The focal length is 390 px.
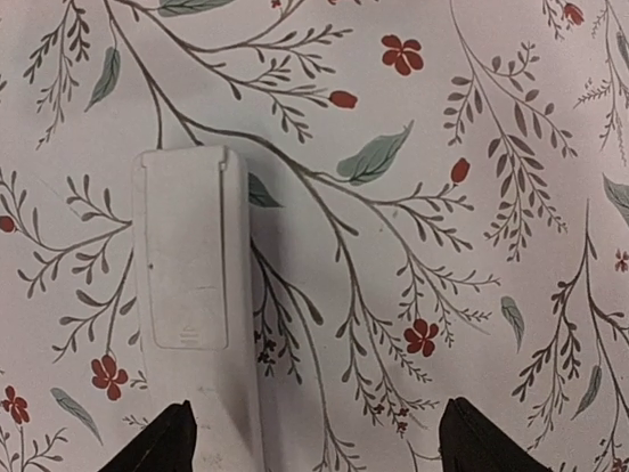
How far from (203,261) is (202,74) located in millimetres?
68

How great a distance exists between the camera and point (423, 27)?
13.0 cm

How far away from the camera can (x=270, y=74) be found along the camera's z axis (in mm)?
130

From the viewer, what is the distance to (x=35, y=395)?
134 mm

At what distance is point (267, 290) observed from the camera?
0.134 m

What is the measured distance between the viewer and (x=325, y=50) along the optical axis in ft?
0.426

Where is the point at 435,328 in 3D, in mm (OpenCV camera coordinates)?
(45, 34, 137)

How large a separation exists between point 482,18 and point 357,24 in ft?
0.174

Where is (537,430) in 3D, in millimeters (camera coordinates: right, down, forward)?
(100, 88, 141)

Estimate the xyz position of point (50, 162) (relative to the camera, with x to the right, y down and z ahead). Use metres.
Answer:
(-0.105, -0.029, 0.129)

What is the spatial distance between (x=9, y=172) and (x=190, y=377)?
0.115m

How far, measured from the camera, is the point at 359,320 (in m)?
0.135

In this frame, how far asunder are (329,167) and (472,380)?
0.099m

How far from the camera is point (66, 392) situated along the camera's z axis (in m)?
0.134

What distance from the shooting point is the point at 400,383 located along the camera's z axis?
0.451ft

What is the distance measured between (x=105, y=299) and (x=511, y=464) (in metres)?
0.139

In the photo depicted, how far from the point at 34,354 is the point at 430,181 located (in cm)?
17.6

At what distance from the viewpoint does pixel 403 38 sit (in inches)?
5.13
